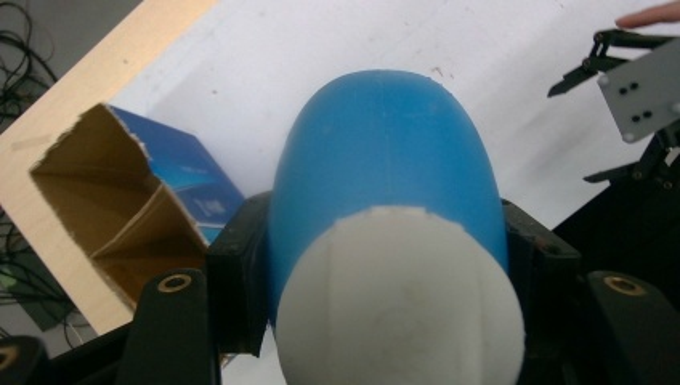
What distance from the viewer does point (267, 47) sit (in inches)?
18.07

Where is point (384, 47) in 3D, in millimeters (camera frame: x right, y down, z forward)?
(56, -186, 444)

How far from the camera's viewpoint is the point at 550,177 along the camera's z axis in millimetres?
429

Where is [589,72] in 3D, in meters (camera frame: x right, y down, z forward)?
(0.229, -0.111, 0.318)

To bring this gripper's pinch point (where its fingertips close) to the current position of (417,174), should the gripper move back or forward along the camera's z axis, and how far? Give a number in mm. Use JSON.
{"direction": "back", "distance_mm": 48}

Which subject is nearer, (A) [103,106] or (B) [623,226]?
(A) [103,106]

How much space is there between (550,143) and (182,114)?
1.576 feet

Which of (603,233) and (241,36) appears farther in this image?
(603,233)

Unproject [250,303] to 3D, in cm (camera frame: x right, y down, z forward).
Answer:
(-1.8, 2.3, 7.2)

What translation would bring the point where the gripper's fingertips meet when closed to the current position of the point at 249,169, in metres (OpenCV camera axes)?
(-0.131, -0.039, 0.350)

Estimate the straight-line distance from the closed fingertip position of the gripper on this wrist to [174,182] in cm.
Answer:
26.2

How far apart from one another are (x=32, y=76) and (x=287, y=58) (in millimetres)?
1359

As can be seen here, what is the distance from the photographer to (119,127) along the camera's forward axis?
1.149 feet

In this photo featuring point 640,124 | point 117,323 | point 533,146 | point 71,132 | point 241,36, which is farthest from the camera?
point 117,323

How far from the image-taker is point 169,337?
54 mm

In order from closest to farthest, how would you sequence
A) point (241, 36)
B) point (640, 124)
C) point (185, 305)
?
1. point (185, 305)
2. point (640, 124)
3. point (241, 36)

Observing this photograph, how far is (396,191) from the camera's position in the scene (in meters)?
0.063

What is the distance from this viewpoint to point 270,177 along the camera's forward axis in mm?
462

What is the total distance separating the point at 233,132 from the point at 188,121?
6.6 cm

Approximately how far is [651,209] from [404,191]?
2.048ft

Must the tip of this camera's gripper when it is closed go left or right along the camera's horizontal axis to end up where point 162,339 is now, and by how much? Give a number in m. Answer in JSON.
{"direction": "left", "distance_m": 0.037}

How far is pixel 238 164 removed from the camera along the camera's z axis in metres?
0.465

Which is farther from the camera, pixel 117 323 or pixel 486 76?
pixel 117 323

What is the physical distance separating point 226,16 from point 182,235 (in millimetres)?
295

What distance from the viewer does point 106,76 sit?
0.498 meters

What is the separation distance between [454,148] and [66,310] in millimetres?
1581

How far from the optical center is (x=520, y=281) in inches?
2.98
